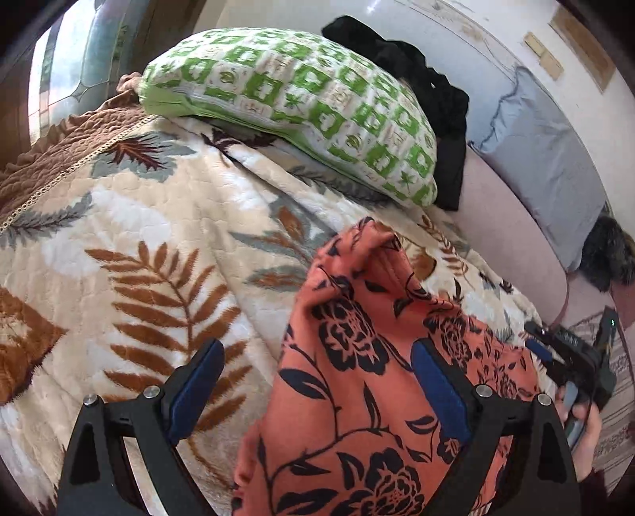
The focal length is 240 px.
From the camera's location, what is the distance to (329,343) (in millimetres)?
145

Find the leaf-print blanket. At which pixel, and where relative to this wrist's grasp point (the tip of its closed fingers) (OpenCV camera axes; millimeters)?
[139,238], offset (-148, -63, 32)

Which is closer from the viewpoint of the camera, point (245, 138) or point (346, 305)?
point (346, 305)

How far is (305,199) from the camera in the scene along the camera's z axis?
26.5cm

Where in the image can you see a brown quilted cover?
(60, 159)

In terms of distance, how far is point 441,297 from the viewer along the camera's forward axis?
30.7 centimetres

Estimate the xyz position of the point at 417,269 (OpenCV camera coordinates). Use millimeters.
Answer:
(142, -5, 320)

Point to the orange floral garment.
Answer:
(381, 381)

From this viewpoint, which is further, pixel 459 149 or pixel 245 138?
pixel 459 149

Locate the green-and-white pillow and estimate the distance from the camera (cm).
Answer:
(286, 103), 24.8 cm

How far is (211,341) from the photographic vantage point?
0.102 meters

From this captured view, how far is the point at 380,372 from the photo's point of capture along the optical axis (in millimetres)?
160

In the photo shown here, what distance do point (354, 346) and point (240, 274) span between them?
0.351ft

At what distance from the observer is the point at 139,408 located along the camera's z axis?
0.055 metres

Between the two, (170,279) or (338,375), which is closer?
(338,375)

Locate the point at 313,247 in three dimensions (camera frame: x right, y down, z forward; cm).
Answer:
(-0.3, -2.6, 25.2)

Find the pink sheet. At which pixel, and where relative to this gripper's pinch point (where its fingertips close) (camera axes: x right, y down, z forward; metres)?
(508, 246), offset (0.462, -0.098, 0.317)

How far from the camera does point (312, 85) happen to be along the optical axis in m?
0.236

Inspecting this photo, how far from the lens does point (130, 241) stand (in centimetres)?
15.7

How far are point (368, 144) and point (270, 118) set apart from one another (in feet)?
0.430

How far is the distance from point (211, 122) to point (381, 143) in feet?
0.784

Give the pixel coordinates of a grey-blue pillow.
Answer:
(544, 159)

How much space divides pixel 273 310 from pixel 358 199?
0.776 ft
